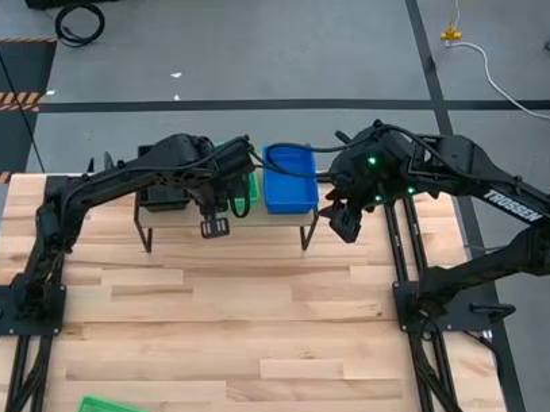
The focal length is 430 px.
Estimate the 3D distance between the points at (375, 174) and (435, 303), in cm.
38.1
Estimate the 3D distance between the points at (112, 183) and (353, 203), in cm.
40.3
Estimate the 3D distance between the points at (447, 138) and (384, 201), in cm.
13.7
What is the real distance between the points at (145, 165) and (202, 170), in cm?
9.2
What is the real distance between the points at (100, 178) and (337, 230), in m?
0.394
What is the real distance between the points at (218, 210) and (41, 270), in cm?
36.5
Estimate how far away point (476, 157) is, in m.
0.597
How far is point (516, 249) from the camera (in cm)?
73.1
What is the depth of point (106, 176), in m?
0.697
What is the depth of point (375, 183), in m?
0.686
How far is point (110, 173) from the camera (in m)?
0.698
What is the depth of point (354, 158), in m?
0.709
